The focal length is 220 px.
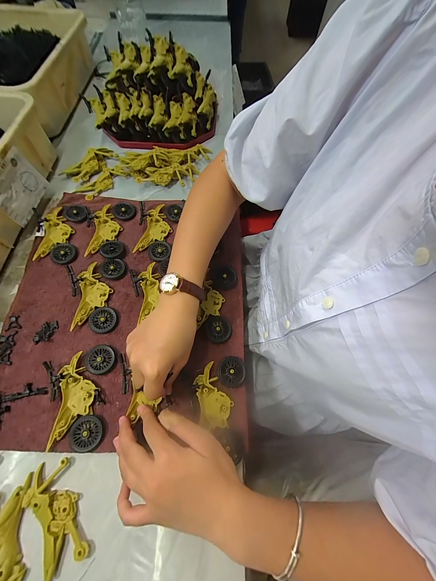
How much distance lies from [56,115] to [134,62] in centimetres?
20.2

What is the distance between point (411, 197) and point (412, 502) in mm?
228

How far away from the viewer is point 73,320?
1.020 feet

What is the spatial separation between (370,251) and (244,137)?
0.189m

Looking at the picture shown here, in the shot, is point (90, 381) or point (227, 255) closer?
point (90, 381)

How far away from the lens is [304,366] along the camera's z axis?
0.821 ft

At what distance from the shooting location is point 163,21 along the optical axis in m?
0.731

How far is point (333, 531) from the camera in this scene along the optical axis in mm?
204

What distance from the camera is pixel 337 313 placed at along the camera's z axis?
199mm

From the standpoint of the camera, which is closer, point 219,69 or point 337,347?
point 337,347

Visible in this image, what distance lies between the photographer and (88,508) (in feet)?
0.800

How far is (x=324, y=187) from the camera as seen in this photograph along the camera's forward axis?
0.679 feet

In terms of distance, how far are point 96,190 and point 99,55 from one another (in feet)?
1.474

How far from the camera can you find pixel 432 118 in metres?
0.144

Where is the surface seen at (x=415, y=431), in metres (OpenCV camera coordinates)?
(0.152, 0.109, 0.173)

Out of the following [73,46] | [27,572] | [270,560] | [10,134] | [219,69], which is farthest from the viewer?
[219,69]

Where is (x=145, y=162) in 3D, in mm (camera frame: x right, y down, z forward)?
(-138, -243, 425)

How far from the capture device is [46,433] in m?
0.264

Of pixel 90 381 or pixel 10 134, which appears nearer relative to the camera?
pixel 90 381

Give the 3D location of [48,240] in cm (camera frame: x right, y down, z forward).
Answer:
(-27.8, -8.3, 36.7)

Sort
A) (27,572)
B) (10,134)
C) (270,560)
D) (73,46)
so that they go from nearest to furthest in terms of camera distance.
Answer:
(270,560) < (27,572) < (10,134) < (73,46)

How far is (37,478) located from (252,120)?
1.529 feet

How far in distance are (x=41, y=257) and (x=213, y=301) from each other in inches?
11.13
